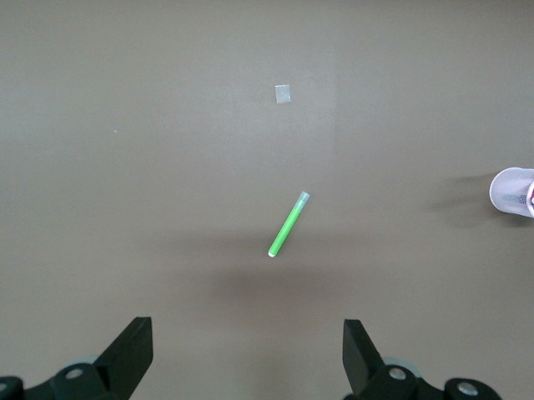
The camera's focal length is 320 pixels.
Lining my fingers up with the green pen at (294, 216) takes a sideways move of five centimetres to the right.
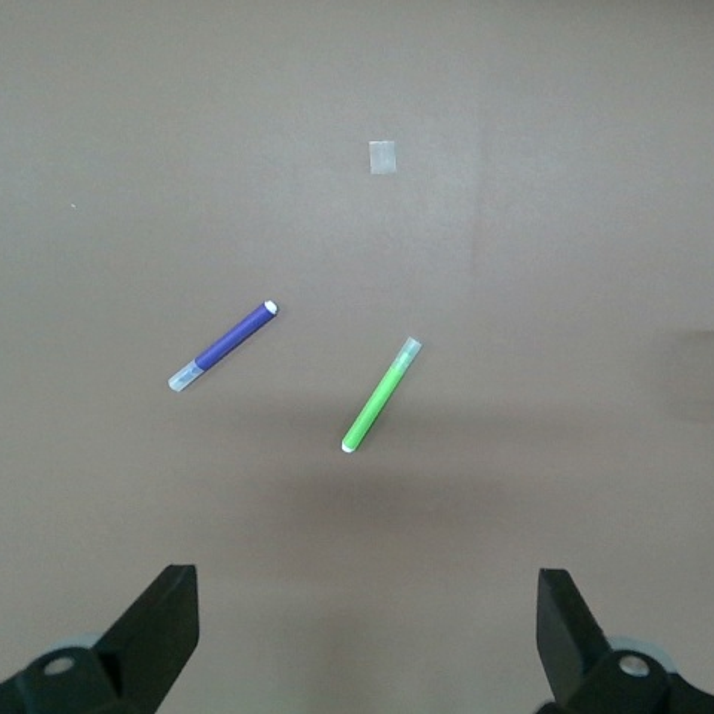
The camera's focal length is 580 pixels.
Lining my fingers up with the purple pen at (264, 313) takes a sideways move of thirteen centimetres to the left.
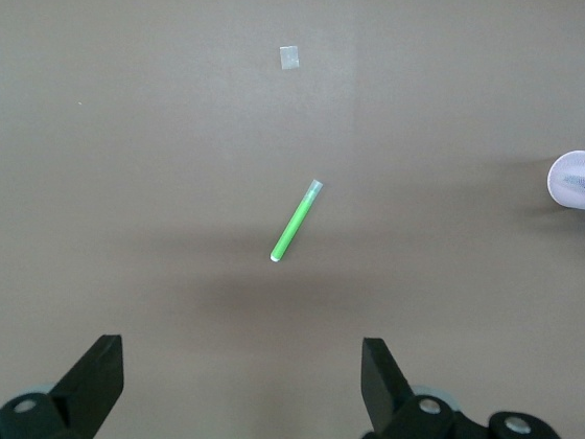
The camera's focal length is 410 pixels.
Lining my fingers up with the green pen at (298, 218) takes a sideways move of five centimetres to the right.
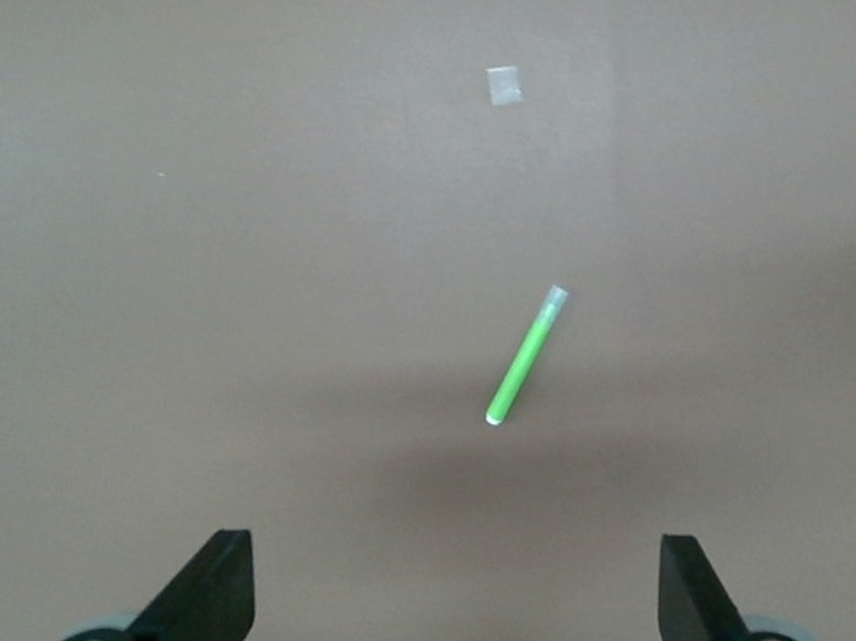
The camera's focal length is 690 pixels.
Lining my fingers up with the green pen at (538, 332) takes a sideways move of four centimetres to the right.
